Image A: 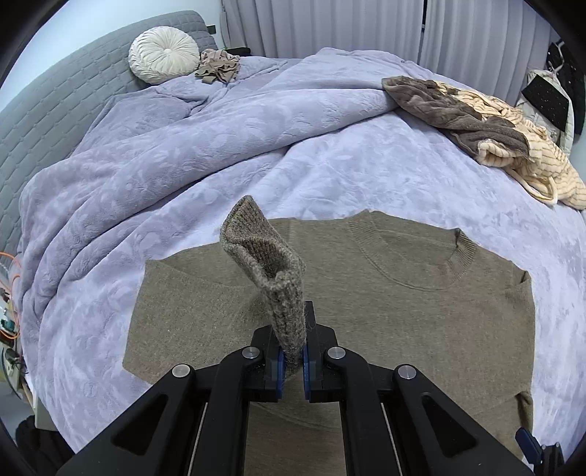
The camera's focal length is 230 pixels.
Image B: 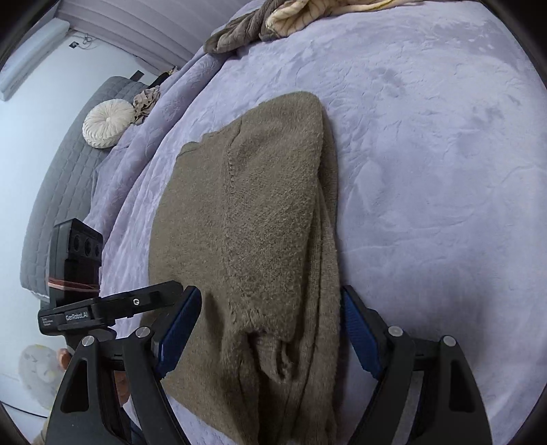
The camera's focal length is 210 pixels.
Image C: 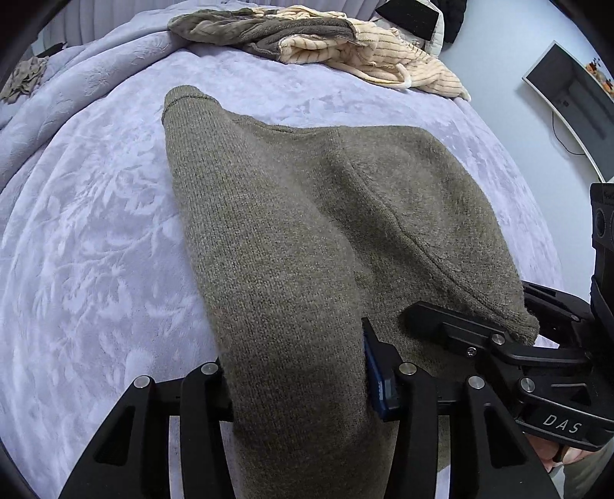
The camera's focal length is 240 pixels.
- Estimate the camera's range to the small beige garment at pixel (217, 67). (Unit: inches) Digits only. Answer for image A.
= 25.9
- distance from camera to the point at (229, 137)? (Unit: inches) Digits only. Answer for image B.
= 6.9
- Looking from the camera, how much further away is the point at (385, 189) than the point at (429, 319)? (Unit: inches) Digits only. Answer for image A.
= 3.9
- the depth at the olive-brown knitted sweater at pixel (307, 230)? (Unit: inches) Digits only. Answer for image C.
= 3.9
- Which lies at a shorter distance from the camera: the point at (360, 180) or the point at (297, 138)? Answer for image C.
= point at (360, 180)
